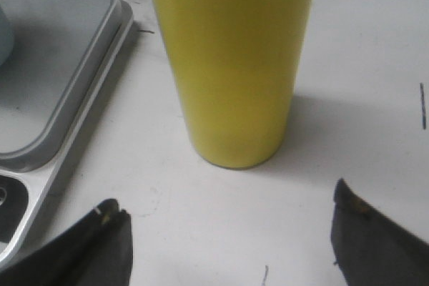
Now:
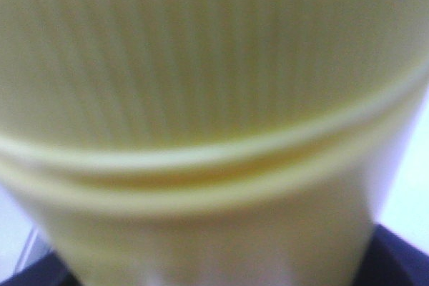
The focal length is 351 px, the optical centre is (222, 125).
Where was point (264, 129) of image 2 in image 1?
out of view
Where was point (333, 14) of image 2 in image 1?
out of view
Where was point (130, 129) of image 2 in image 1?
out of view
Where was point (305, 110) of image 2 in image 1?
out of view
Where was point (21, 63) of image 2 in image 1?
out of view
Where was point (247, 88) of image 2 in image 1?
out of view
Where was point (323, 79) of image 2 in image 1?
out of view
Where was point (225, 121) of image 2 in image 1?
out of view
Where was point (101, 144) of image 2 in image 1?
out of view
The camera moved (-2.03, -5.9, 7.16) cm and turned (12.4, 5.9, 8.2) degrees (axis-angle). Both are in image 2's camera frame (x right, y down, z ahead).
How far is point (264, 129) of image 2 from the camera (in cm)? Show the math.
Same point in image 1: out of view, so can't triangulate
Depth ≈ 15.5 cm
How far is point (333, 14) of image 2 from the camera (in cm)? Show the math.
Same point in image 1: out of view, so can't triangulate
Depth ≈ 12.2 cm
